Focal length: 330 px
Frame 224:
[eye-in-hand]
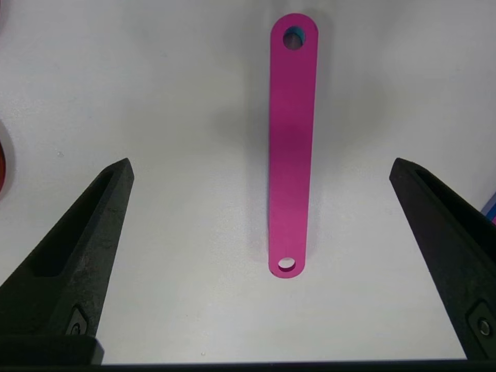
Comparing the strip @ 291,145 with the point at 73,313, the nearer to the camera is the point at 73,313.
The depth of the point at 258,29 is 14.6 centimeters.
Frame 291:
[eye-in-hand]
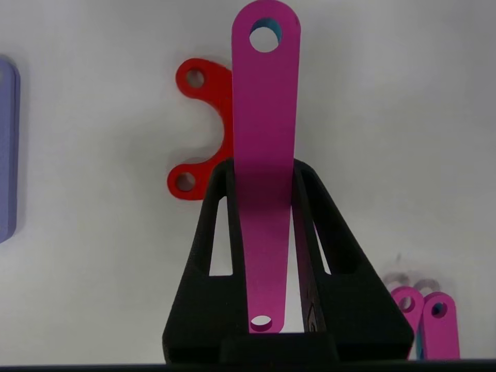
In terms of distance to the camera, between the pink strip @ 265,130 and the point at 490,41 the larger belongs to the point at 490,41.
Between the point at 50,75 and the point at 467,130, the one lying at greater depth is the point at 467,130.
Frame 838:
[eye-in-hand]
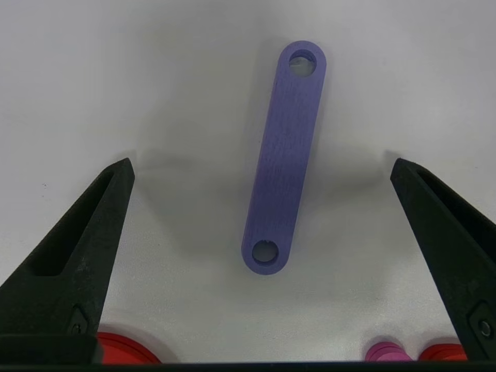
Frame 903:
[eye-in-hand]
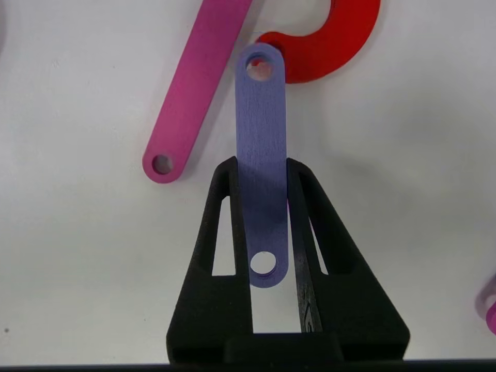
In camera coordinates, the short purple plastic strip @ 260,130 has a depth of 11.7 centimeters.
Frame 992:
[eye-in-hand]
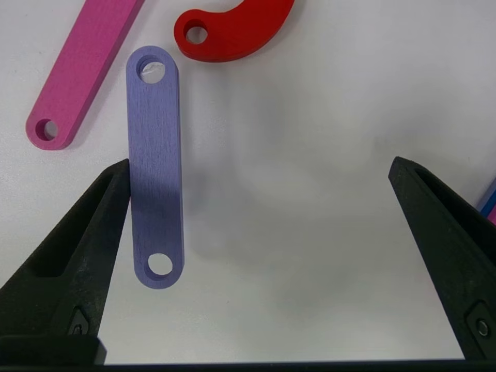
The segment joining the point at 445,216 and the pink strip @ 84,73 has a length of 13.8 centimeters.
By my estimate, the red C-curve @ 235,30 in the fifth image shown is 13.6 centimeters from the camera.
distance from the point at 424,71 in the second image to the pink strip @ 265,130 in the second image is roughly 12.3 centimeters
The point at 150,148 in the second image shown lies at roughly 16.9 centimeters from the camera.
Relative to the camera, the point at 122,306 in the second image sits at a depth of 17.5 centimeters.
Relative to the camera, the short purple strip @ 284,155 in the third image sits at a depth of 12.4 centimeters.
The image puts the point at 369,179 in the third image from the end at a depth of 13.5 centimeters.
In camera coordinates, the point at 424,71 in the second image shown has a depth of 18.2 centimeters.
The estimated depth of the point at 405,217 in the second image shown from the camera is 19.0 centimeters.
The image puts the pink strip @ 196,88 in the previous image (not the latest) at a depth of 13.8 centimeters.
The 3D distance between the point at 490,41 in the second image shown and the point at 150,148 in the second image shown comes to 19.4 centimeters.
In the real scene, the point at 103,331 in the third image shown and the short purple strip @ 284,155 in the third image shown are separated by 10.1 centimeters, point to point.
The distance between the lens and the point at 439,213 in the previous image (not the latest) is 15.7 centimeters.
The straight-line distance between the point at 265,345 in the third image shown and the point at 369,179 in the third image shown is 7.9 centimeters.
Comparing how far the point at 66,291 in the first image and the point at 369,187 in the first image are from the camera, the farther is the point at 369,187 in the first image.
